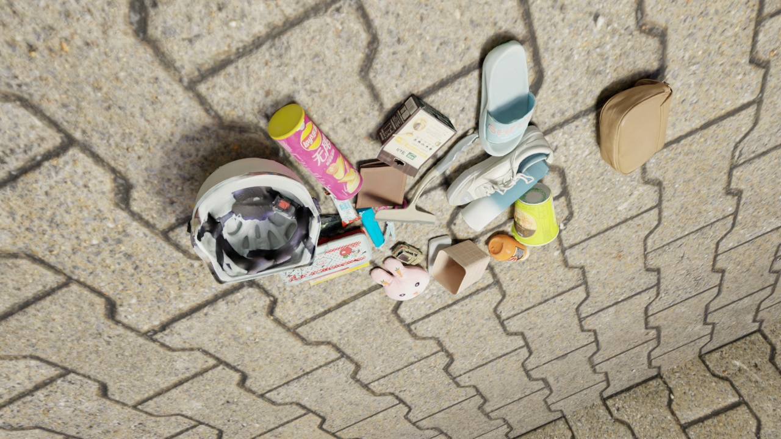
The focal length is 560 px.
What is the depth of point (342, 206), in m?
1.135
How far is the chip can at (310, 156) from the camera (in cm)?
101.1
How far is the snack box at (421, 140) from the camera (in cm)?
105.7
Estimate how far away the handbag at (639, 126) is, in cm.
118.9
